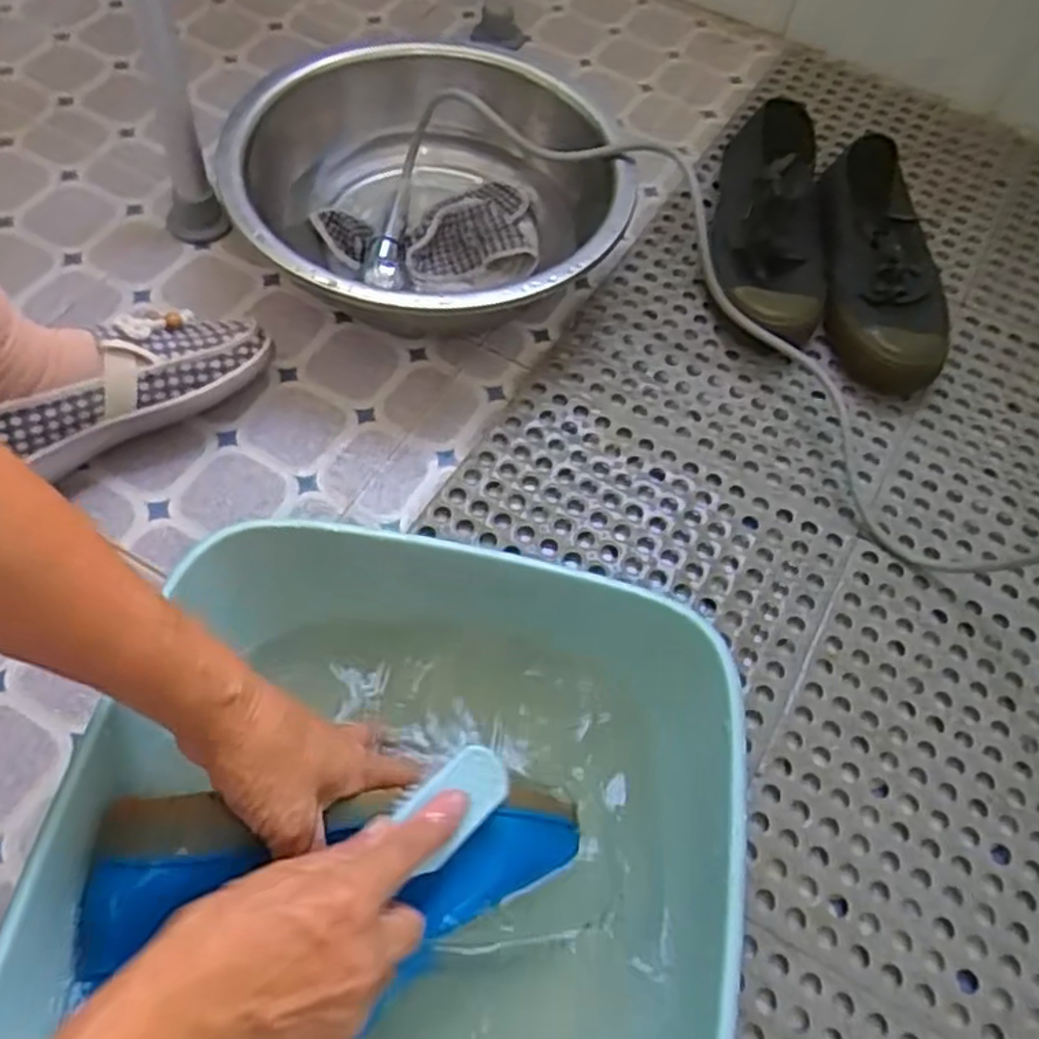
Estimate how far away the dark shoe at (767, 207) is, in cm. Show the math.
Opposite edges: (775, 97), (795, 346)
Real span across the view ≈ 21.7 cm
Span in the image = √((795 − 775)² + (346 − 97)²) = 250 px
Focal length ≈ 850 px
Distance = focal length × real span ÷ span in the image = 850 × 21.7 ÷ 250 = 73.8 cm
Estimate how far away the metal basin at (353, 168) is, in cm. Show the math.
Opposite edges: (216, 185), (638, 185)
Real span across the view ≈ 35.0 cm
Span in the image = 638 − 216 = 422 px
Distance = focal length × real span ÷ span in the image = 850 × 35.0 ÷ 422 = 70.5 cm
